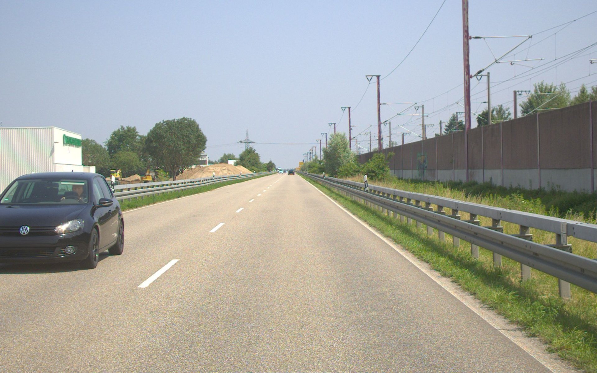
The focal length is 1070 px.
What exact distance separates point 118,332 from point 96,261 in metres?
7.38

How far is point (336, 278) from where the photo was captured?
14.9 meters

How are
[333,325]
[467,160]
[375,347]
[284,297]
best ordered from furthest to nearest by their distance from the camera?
[467,160] → [284,297] → [333,325] → [375,347]

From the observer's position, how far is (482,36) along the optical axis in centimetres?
5973

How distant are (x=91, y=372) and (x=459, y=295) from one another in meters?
6.02

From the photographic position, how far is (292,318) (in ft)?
35.7

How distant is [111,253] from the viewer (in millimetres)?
17195

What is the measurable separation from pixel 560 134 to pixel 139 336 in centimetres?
3309

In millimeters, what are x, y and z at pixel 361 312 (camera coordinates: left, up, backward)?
(-700, -1382, -11442)

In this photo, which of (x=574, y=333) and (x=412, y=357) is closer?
(x=412, y=357)

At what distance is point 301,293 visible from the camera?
13012 millimetres

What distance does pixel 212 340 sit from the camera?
952cm

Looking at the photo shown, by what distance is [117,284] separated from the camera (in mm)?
13840

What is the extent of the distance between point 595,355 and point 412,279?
648 cm

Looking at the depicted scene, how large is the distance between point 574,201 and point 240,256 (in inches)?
731

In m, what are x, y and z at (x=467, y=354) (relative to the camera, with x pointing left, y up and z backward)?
(-1.43, -1.43, -8.93)

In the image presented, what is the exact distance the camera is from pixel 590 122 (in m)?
36.2

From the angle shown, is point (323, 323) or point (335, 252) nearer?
point (323, 323)

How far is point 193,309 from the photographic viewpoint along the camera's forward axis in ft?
37.8

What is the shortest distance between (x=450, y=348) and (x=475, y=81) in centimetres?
5166

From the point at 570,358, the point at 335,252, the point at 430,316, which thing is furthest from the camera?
the point at 335,252

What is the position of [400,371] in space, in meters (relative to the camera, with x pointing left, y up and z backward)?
(-0.79, -1.43, -8.10)

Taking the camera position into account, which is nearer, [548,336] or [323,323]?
[548,336]
